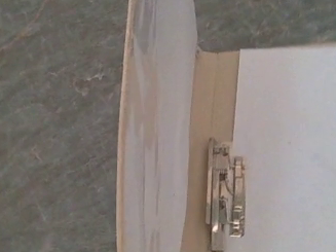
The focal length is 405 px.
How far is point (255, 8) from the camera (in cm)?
41.2
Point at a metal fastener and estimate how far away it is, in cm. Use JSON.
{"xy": [226, 196], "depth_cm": 32.7}
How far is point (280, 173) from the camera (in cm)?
32.9
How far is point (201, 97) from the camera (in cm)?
38.5
